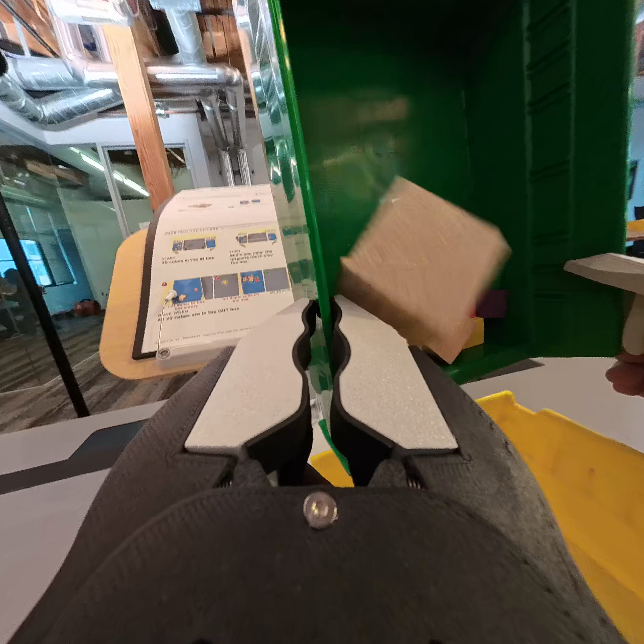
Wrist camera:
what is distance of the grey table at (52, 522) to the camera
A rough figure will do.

~12 inches

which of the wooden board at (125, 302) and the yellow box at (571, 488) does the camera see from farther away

the wooden board

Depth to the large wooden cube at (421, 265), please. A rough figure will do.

~5 inches

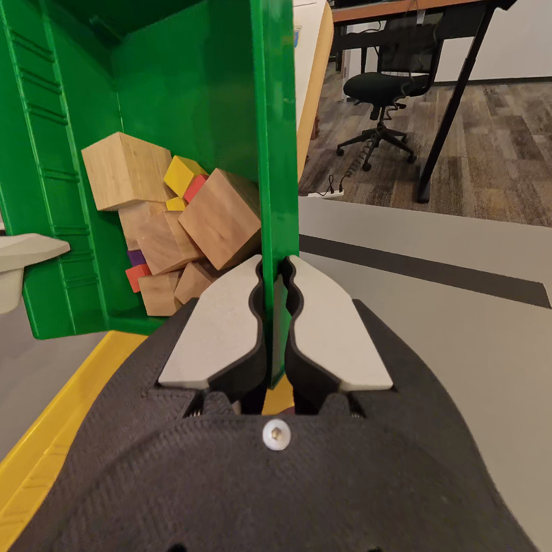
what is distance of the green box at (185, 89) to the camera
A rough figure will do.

~8 inches

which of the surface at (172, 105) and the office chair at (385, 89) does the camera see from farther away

the office chair at (385, 89)

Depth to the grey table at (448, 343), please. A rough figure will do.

~12 inches

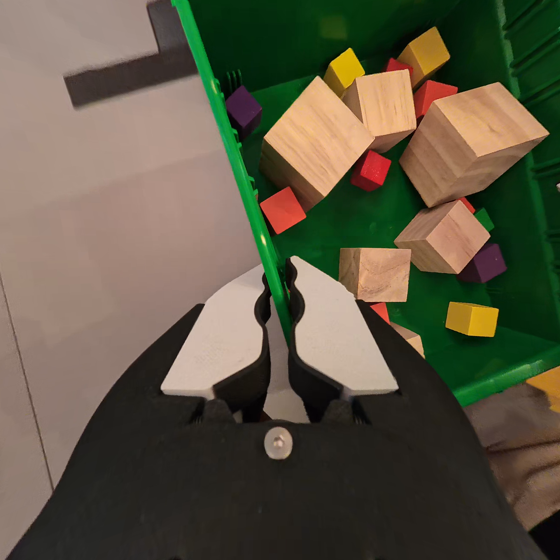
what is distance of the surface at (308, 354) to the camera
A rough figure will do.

~3 inches

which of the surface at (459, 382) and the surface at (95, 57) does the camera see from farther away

the surface at (95, 57)

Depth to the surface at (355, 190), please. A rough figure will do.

~8 inches

